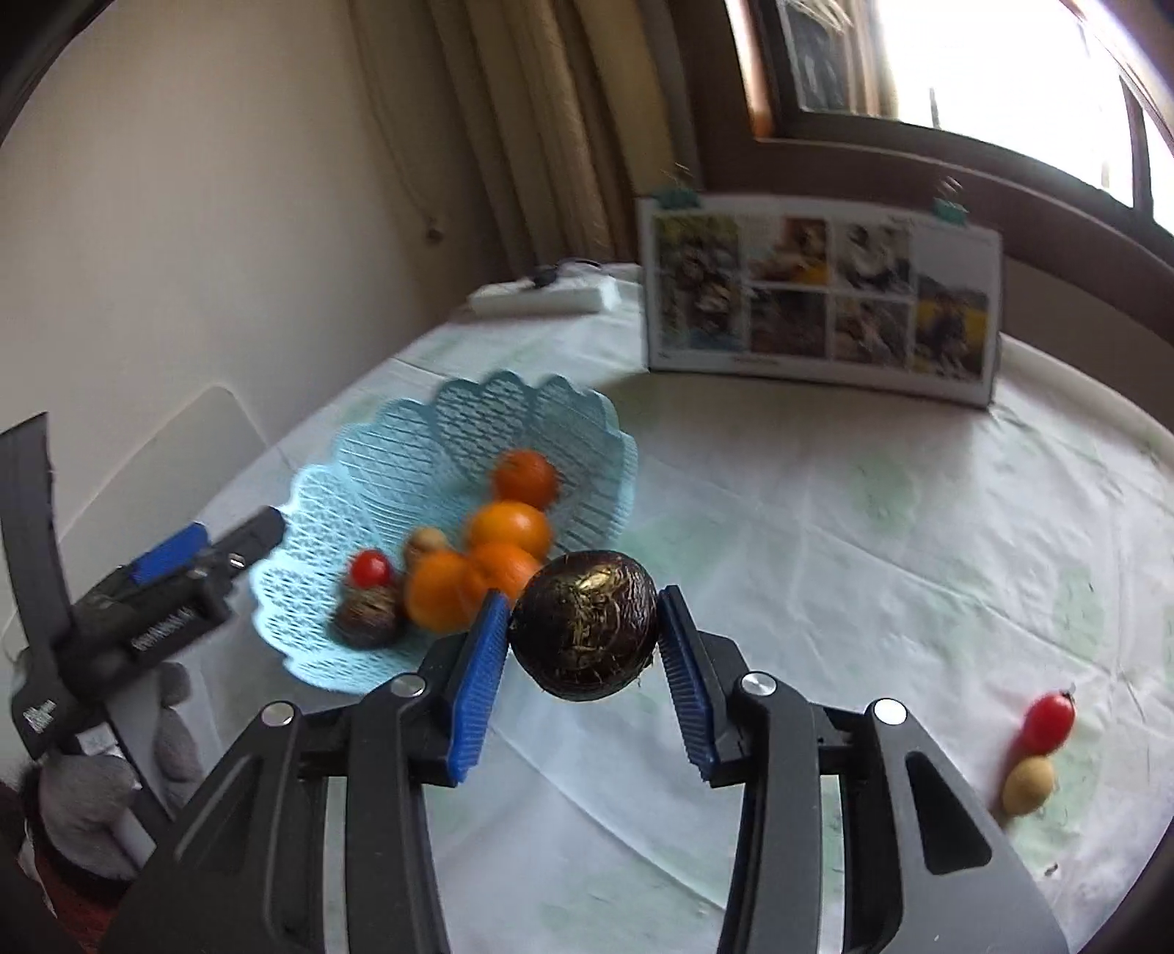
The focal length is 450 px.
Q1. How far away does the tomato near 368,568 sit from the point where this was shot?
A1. 22.6 centimeters.

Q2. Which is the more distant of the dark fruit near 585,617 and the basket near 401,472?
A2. The basket.

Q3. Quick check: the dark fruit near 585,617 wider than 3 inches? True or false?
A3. False.

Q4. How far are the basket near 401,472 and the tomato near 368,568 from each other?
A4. 8.3 centimeters.

